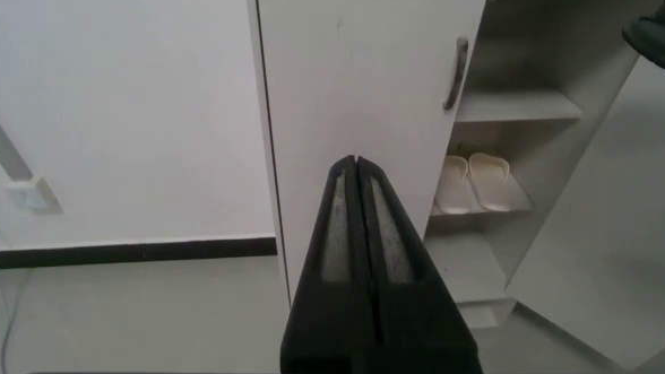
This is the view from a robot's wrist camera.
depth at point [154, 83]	66.3 cm
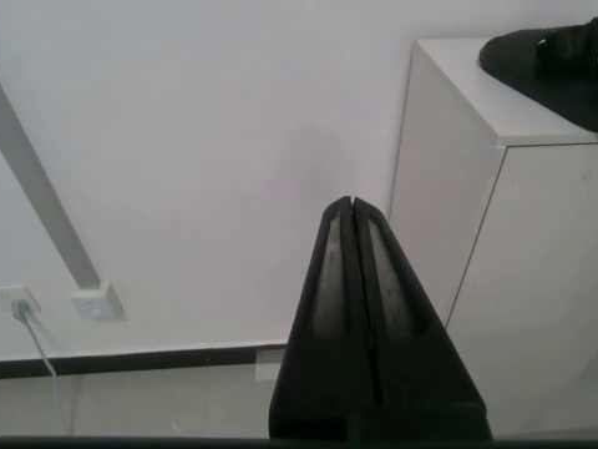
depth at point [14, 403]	91.5 cm
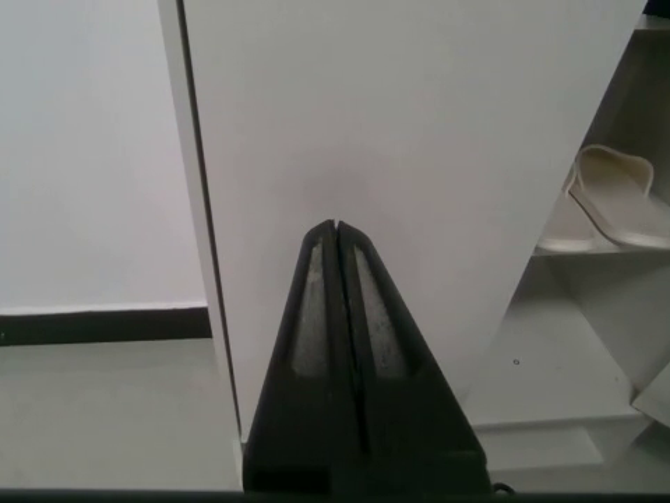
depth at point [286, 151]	25.1 cm
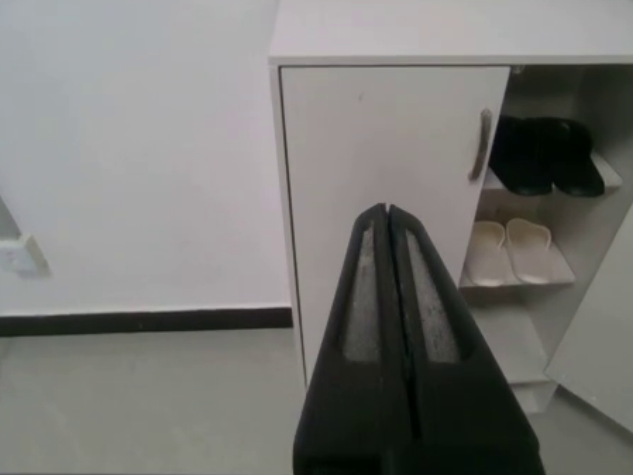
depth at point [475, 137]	49.3 cm
